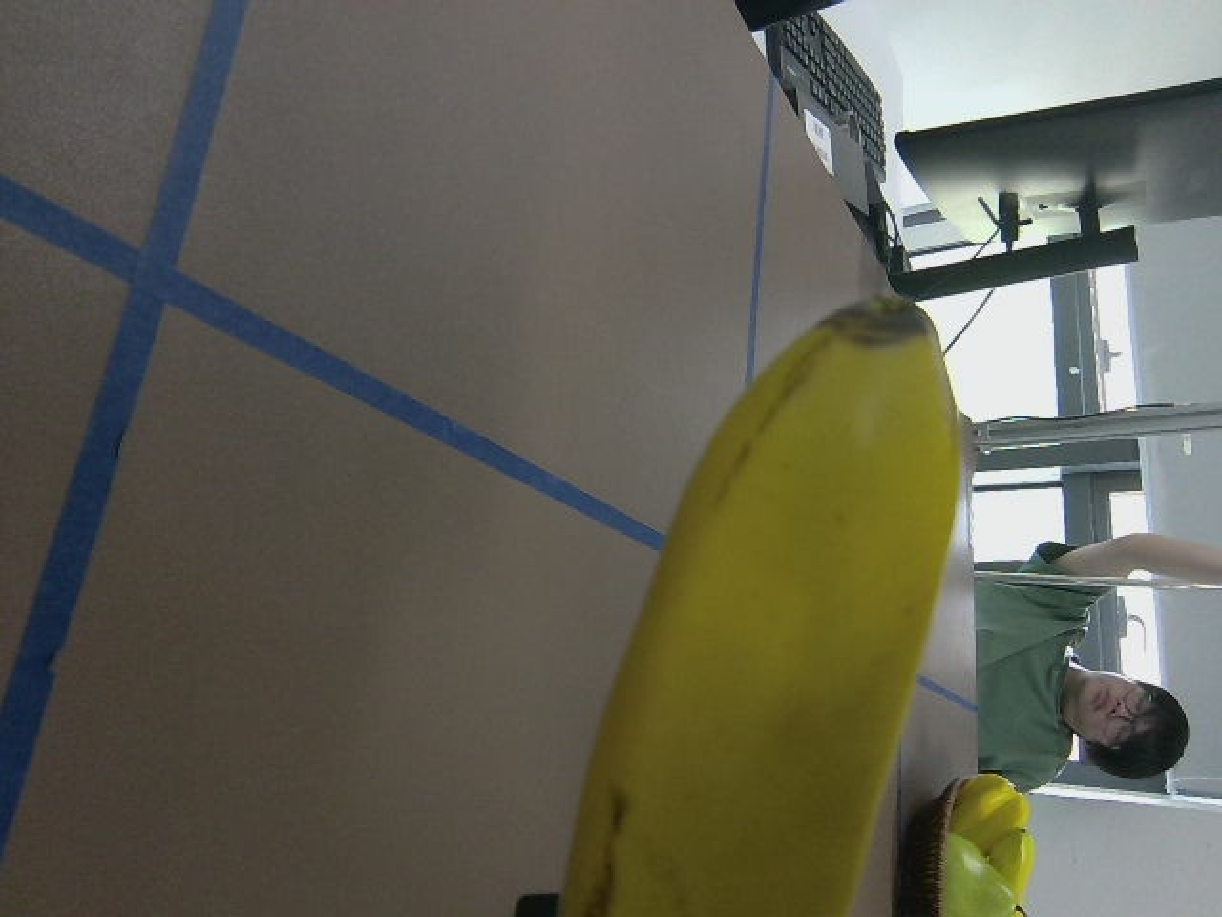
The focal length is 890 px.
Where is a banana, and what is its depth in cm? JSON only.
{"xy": [745, 755], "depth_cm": 11.1}
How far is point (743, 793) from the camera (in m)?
0.111
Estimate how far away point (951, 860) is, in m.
0.814
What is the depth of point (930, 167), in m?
0.944
